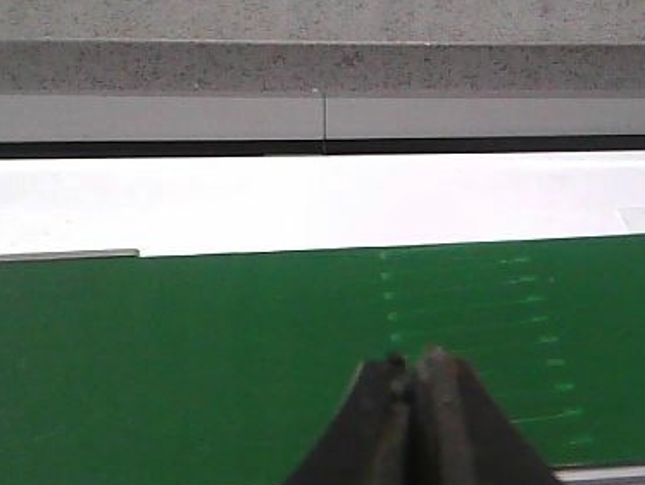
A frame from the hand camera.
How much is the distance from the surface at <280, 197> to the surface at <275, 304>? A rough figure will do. 190mm
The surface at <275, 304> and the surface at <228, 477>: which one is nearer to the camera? the surface at <228, 477>
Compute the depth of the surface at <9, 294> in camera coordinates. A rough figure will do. 437mm
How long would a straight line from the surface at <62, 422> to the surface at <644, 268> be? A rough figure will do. 291mm
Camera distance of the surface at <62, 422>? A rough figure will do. 374mm
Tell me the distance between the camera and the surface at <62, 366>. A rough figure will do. 399mm
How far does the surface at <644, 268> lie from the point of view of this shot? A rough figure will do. 435mm
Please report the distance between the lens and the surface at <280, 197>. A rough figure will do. 606mm
